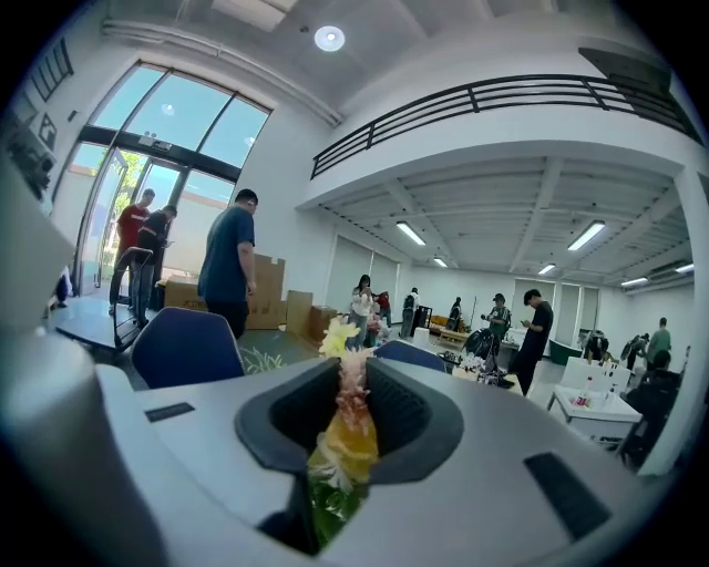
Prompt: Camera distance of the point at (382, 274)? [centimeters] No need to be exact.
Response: 566 cm

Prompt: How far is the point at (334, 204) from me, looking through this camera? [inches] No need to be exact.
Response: 135 in

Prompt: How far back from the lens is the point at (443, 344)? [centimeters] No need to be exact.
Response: 412 cm

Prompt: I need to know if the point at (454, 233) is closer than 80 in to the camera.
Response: nope

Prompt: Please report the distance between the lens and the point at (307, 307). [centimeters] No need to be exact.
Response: 363 cm

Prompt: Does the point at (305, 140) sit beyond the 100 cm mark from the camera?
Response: yep

